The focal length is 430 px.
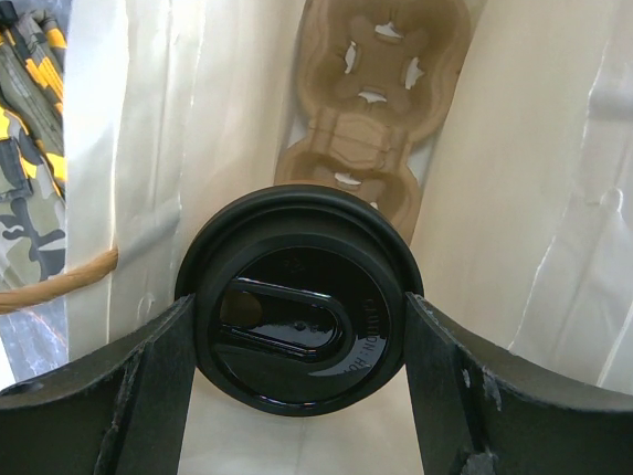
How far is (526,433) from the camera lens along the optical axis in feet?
0.204

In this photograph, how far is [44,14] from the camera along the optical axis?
401 mm

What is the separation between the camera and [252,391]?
0.148 metres

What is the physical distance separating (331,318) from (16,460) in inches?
4.03

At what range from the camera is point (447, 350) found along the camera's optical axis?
96 mm

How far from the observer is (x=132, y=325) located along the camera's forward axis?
0.127 m

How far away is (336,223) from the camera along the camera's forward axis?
0.461ft

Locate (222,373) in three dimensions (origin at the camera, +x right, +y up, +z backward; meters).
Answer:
(-0.031, -0.046, -0.143)

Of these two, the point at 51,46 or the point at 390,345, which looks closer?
the point at 390,345

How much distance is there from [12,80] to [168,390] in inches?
16.62

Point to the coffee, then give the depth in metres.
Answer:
(299, 316), 0.144 metres

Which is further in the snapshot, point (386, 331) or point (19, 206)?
point (19, 206)

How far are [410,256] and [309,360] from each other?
49mm

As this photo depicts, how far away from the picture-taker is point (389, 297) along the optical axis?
14.0 centimetres

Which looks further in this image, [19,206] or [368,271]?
[19,206]

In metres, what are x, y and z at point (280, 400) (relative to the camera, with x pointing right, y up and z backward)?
(-0.013, -0.057, -0.150)

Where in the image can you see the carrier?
[373, 94]

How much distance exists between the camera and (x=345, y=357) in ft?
0.480

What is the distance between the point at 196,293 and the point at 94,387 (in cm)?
6.7
